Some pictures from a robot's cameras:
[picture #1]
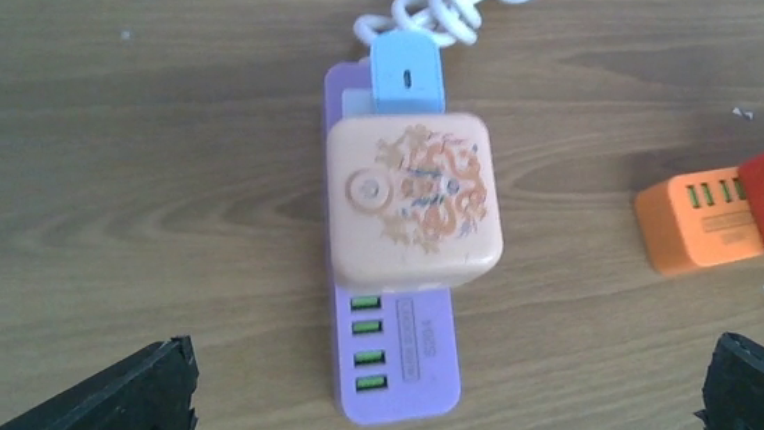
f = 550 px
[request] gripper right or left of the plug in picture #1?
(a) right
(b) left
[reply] (b) left
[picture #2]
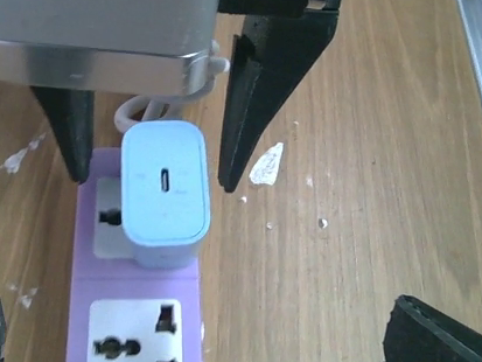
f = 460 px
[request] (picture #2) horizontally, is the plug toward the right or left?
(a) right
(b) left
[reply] (b) left
